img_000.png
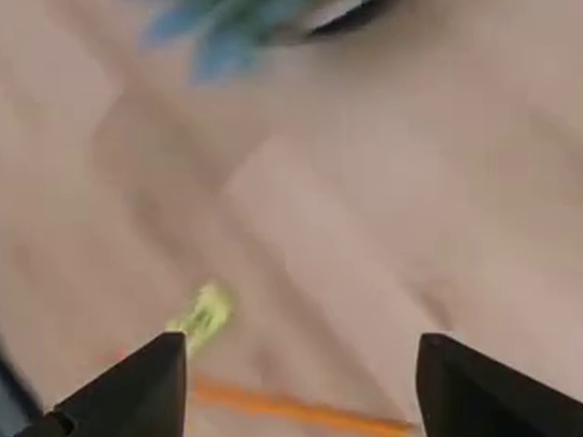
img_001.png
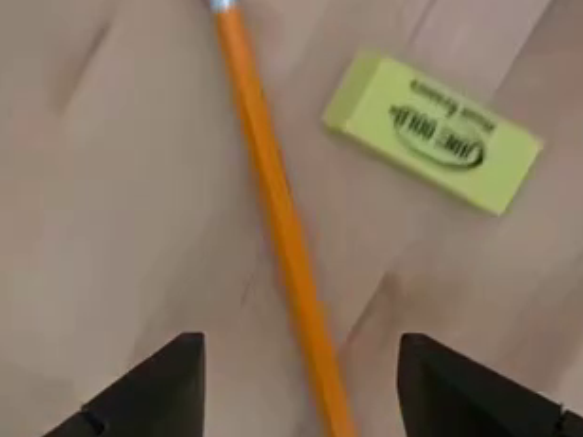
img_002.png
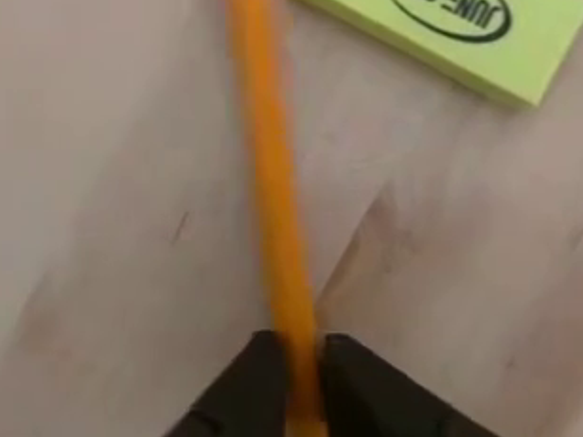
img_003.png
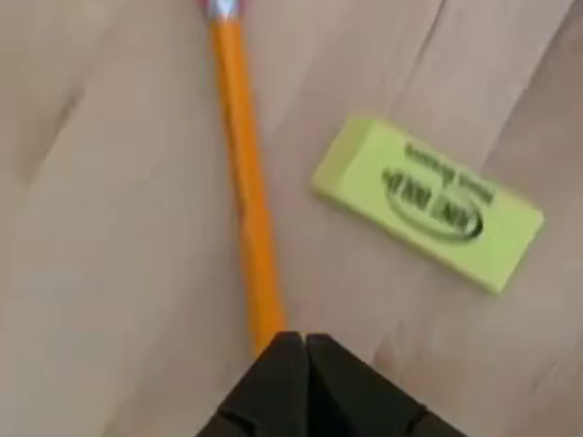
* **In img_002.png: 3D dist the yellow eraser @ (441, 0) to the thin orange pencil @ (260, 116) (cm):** 3.7
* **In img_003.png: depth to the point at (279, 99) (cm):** 14.7
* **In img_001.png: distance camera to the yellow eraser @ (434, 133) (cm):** 15.1
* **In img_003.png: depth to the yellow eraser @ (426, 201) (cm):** 14.1
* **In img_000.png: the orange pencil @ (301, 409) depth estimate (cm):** 31.4
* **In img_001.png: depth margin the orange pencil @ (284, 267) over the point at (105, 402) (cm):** 7.7
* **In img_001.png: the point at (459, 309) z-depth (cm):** 15.5
